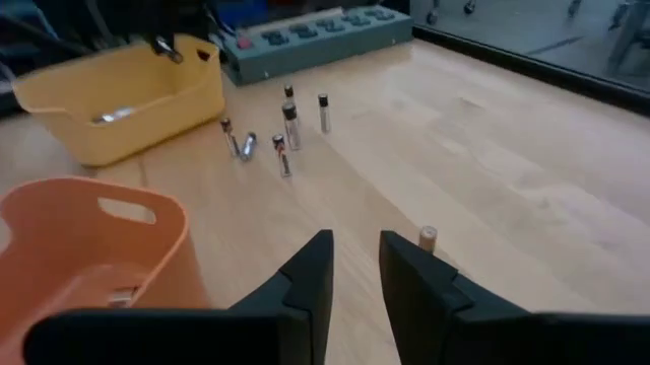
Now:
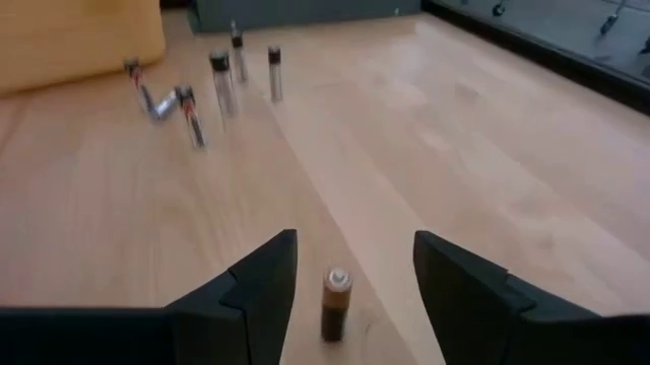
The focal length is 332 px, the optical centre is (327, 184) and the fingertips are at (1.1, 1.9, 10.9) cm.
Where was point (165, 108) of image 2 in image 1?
[249, 151]
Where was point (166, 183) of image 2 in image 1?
[274, 203]
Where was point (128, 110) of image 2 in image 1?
[219, 155]
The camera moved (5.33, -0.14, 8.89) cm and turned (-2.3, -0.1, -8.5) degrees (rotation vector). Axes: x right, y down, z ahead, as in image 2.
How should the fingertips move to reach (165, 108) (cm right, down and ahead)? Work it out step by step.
Same point in image 1: (249, 151)
Lens distortion: small
Without the rotation = (249, 151) rotated by (2.3, 0.1, 8.5) degrees = (256, 126)
Parallax in x = 256 − 165 = 91 px
Pixels from centre = 256 − 327 = -71 px
Depth = (focal length × move right − pixels from centre × move ahead) / parallax = (332 × 5.33 − (-71) × 8.89) / 91 = (1769.56 − (-631.19)) / 91 = 2400.75 / 91 = 26.4 cm
Right of the camera = (x − centre x) × depth / focal length = (165 − 327) × 26.4 / 332 = -12.9 cm
Down from the camera = (y − centre y) × depth / focal length = (108 − 184) × 26.4 / 332 = -6.0 cm
Offset = (right, down, depth) − fingertips = (-12.9, -6.0, 26.4) − (1.1, 1.9, 10.9) = (-14.0, -7.9, 15.5) cm
Between the fingers? no
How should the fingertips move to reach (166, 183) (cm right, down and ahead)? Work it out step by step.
Same point in image 1: (274, 203)
Lens distortion: small
Without the rotation = (274, 203) rotated by (2.3, 0.1, 8.5) degrees = (273, 182)
Parallax in x = 273 − 166 = 107 px
Pixels from centre = 273 − 327 = -54 px
Depth = (focal length × move right − pixels from centre × move ahead) / parallax = (332 × 5.33 − (-54) × 8.89) / 107 = (1769.56 − (-480.06)) / 107 = 2249.62 / 107 = 21.0 cm
Right of the camera = (x − centre x) × depth / focal length = (166 − 327) × 21.0 / 332 = -10.2 cm
Down from the camera = (y − centre y) × depth / focal length = (183 − 184) × 21.0 / 332 = -0.1 cm
Offset = (right, down, depth) − fingertips = (-10.2, -0.1, 21.0) − (1.1, 1.9, 10.9) = (-11.3, -2.0, 10.1) cm
Between the fingers? no
